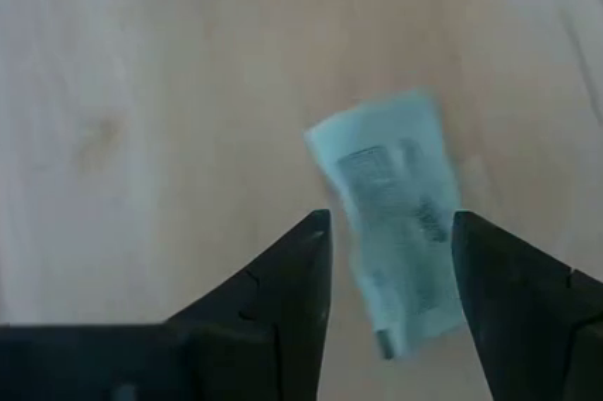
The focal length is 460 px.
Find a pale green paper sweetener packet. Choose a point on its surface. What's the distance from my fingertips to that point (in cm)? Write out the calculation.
Where the fingertips would meet: at (395, 231), depth ≈ 11.0 cm
Pale green paper sweetener packet: at (394, 211), depth ≈ 11.8 cm
Ahead = object depth − fingertip depth = 11.8 − 11.0 = 0.8 cm
Right of the fingertips ≈ 0.1 cm
Down from the fingertips ≈ -0.4 cm
Straight-line distance = √(ahead² + right² + down²) = √(0.8² + 0.1² + (-0.4)²) = 0.9 cm
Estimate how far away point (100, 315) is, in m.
0.117
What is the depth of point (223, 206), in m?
0.121
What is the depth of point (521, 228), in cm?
12.1
